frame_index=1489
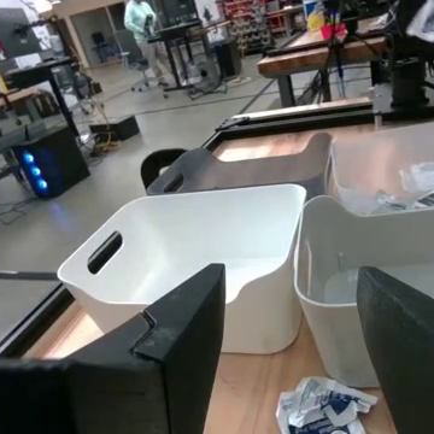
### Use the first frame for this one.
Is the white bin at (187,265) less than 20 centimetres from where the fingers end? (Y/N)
N.

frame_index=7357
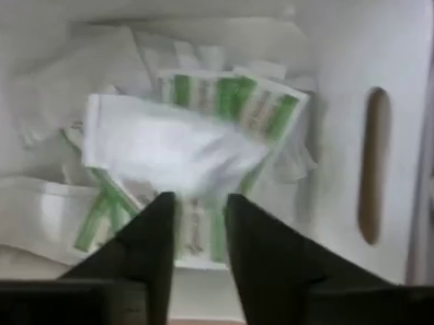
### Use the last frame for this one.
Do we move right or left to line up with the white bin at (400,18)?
Right.

